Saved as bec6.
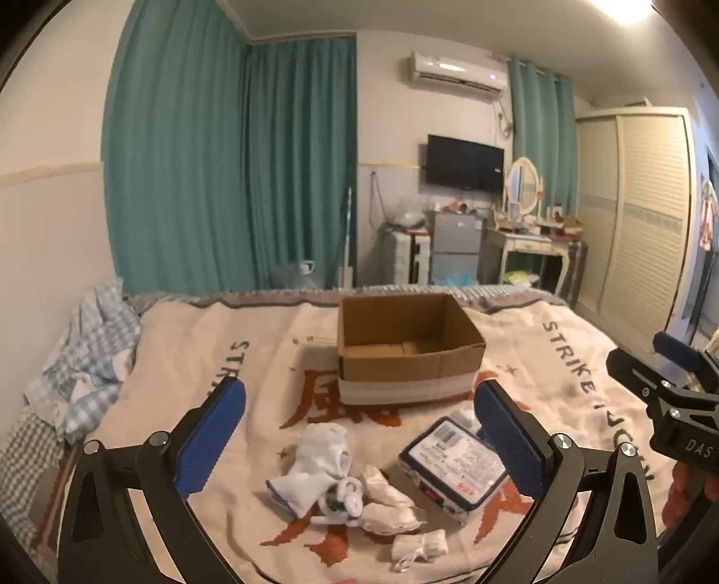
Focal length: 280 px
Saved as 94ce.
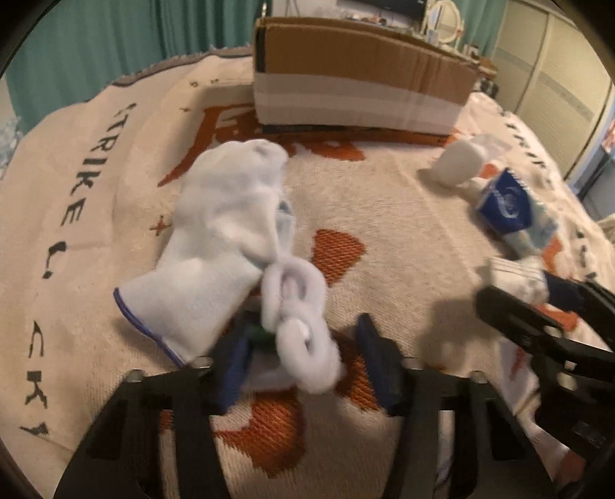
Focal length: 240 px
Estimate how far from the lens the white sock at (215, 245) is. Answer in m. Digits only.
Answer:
0.10
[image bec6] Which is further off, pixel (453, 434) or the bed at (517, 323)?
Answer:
bed at (517, 323)
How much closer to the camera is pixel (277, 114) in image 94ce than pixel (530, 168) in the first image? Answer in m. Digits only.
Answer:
1.76
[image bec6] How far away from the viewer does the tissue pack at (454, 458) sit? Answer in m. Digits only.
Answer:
0.25
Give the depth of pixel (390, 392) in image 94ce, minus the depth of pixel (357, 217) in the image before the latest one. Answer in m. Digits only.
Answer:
-2.14
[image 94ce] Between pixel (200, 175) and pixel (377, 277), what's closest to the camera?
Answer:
pixel (200, 175)
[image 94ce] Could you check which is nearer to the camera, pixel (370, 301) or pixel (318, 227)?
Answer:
pixel (370, 301)
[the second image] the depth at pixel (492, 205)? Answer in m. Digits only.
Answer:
0.14
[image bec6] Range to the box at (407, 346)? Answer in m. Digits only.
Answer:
0.55
